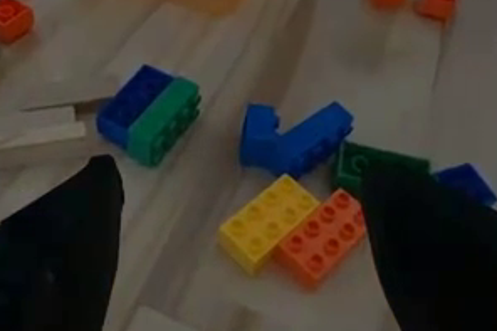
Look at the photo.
Tap the yellow brick at x=272, y=214 on its right side, camera view. Does the yellow brick at x=272, y=214 end up farther or closer, relative to the small block at x=7, y=19?
Answer:
Closer.
A lid slides in horizontally and hides the small block at x=7, y=19 only after hiding the yellow brick at x=272, y=214. From which side of the image does it enter: right or left?
Answer:
Right.
